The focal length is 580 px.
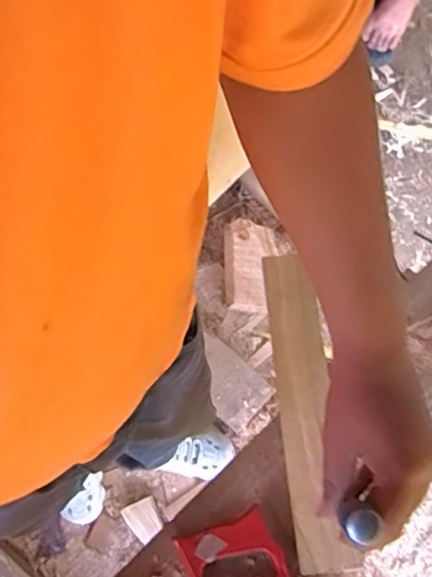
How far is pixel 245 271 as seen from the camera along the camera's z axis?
1.314 meters

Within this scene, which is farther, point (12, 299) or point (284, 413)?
point (284, 413)

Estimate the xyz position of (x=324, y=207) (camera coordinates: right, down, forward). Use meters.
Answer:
(0.070, -0.052, 0.377)

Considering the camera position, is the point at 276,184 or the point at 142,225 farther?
the point at 276,184

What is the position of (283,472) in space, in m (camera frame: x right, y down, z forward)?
(0.068, 0.186, 0.573)

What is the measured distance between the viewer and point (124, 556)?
1.209 metres

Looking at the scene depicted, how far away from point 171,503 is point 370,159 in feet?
3.445

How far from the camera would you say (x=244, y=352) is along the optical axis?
1.321m

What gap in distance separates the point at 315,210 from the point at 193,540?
0.347 m

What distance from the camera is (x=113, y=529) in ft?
4.041

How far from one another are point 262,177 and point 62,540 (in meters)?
1.098

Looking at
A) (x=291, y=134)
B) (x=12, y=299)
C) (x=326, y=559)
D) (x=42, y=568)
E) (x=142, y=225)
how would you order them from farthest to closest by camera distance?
(x=42, y=568) > (x=326, y=559) > (x=291, y=134) > (x=142, y=225) > (x=12, y=299)

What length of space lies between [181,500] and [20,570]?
352 millimetres

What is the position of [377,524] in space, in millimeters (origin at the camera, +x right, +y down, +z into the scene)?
(97, 141, 337)

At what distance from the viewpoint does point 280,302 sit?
62.9 centimetres

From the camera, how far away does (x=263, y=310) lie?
1.317 meters

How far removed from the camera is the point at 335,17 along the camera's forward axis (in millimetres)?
296

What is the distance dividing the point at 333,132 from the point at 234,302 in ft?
3.072

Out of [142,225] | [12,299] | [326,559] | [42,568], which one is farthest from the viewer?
[42,568]

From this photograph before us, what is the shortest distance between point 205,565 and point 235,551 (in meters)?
0.032

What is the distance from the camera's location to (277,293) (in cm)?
63.3

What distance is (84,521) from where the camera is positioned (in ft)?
3.898

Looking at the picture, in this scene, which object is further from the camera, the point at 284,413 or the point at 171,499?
the point at 171,499
